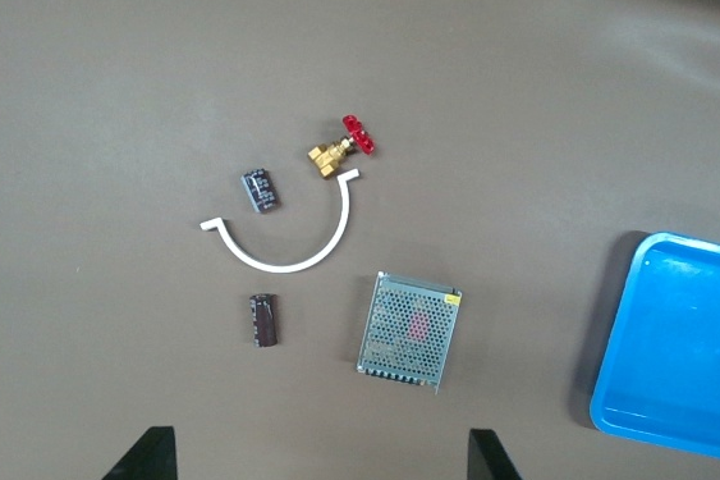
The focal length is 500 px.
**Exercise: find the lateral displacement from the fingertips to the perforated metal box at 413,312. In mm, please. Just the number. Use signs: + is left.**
-82

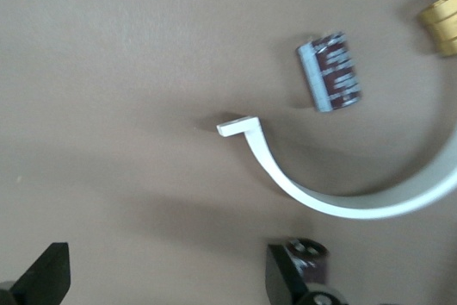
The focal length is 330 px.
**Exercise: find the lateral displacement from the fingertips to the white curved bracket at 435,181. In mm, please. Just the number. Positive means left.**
-178

